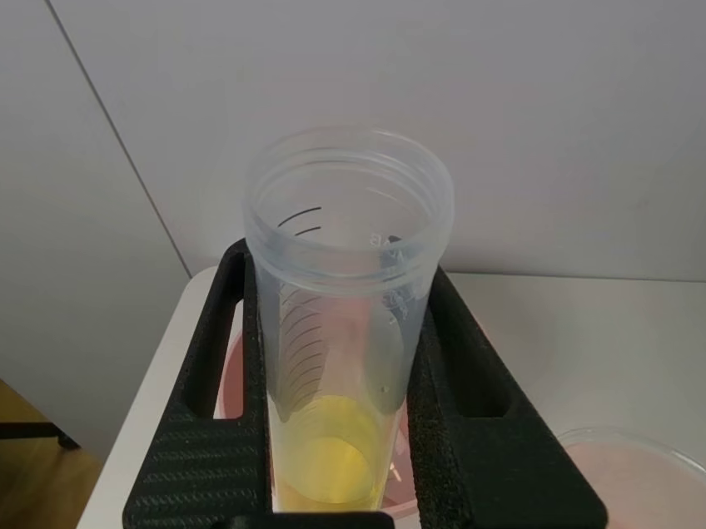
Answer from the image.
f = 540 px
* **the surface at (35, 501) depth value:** 1.047 meters
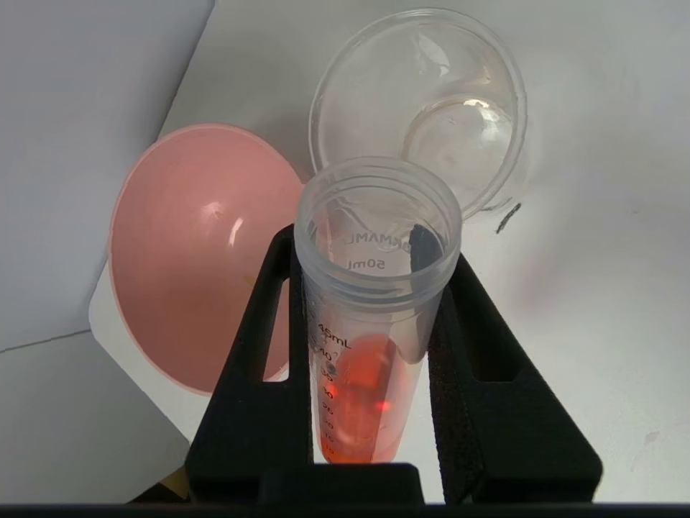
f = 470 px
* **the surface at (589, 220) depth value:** 0.247 meters
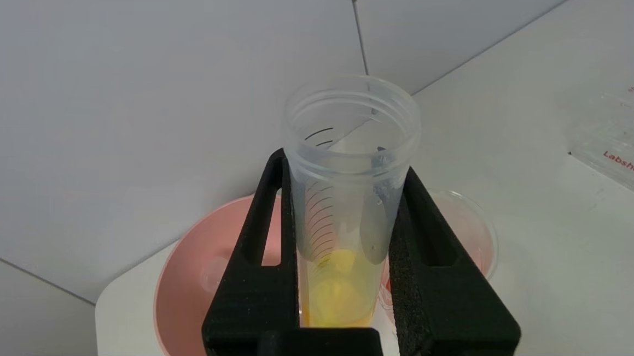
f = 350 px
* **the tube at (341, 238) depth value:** 0.104 meters
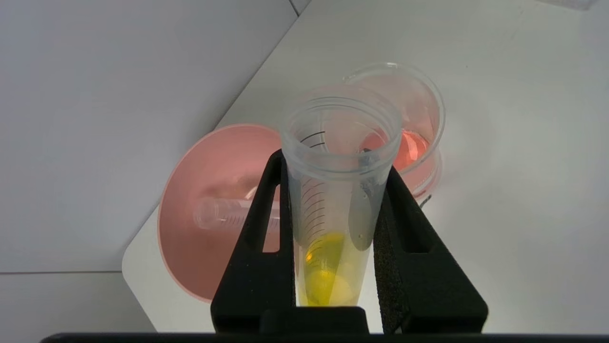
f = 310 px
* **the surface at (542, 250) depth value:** 0.233 meters
